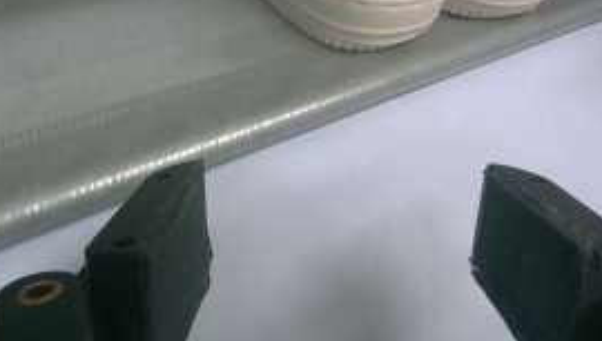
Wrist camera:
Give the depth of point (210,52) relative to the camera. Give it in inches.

About 6.2 in from the camera.

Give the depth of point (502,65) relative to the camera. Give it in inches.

About 7.5 in from the camera.

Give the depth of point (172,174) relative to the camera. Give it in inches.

About 3.6 in from the camera.

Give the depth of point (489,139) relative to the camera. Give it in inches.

About 6.5 in from the camera.

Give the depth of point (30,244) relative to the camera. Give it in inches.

About 4.5 in from the camera.

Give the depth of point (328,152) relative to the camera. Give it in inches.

About 5.8 in from the camera.

